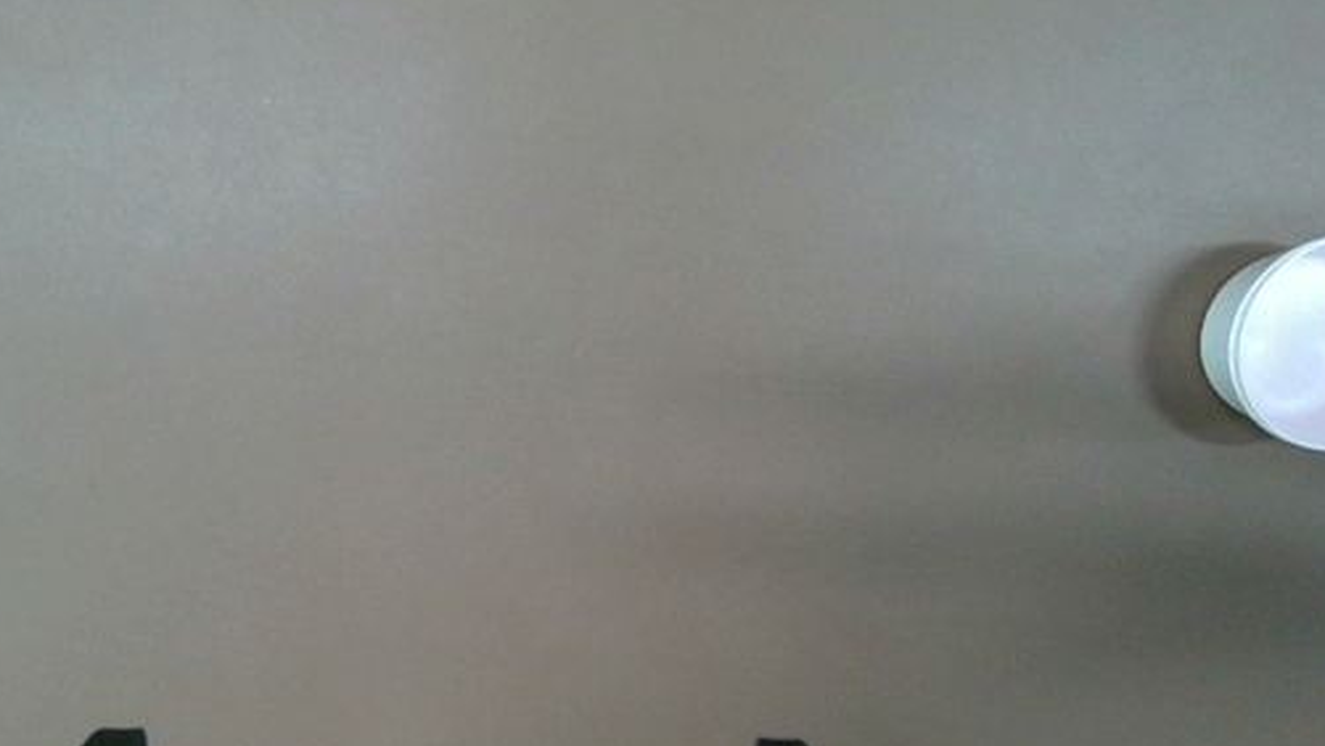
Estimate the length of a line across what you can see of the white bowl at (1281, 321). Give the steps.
Physical span ≈ 10.1 cm
Edge pixels: (1277, 257), (1277, 435)
Span in the image = 435 − 257 = 178 px
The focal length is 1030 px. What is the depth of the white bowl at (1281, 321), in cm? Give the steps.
Depth = focal length × physical span / span in the image = 1030 × 10.1 / 178 = 58.4 cm
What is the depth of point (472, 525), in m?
0.626
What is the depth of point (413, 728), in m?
0.645
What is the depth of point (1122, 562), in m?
0.623
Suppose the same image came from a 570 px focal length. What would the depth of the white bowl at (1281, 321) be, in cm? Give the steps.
Depth = focal length × physical span / span in the image = 570 × 10.1 / 178 = 32.3 cm
